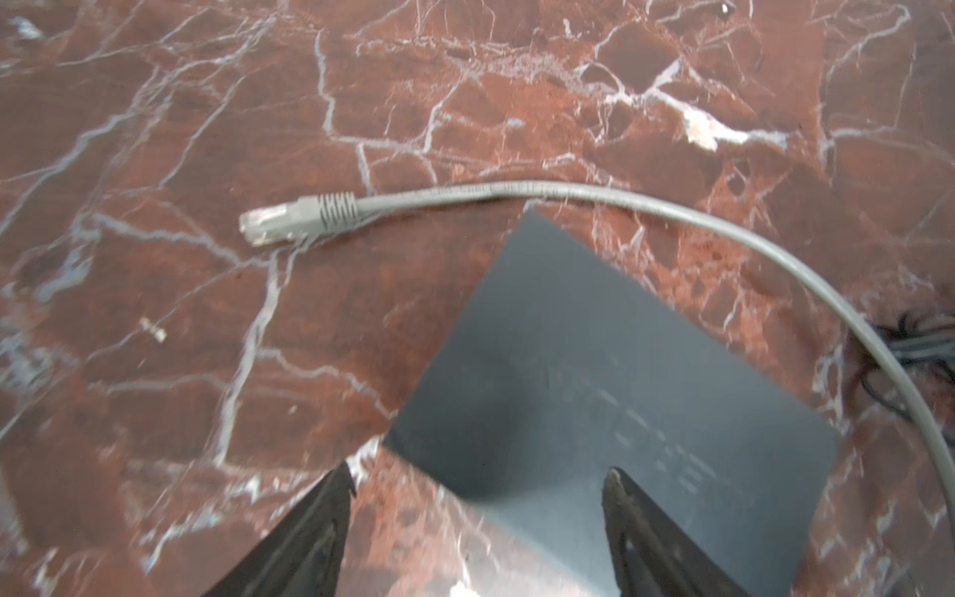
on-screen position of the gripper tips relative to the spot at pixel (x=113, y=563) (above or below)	Above.
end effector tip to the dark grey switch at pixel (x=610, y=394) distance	2.6 in.
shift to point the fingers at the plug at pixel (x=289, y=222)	2.9 in left / 2.1 in up.
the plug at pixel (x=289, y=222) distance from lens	5.3 in.
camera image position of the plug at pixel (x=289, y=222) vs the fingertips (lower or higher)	Higher.
